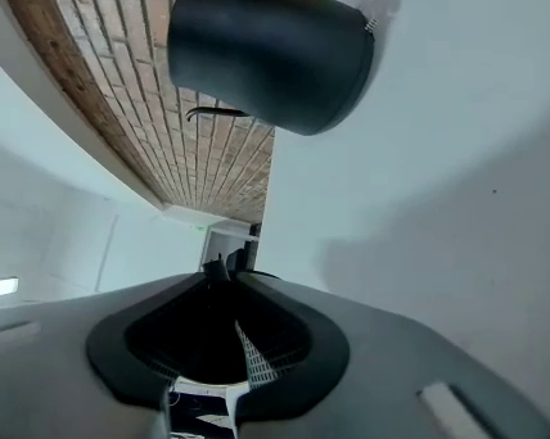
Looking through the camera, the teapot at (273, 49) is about 0.097 metres away.
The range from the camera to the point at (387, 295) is 0.095 metres.
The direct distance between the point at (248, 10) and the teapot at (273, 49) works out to 0.031 metres.
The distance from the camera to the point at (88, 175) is 0.938 metres.
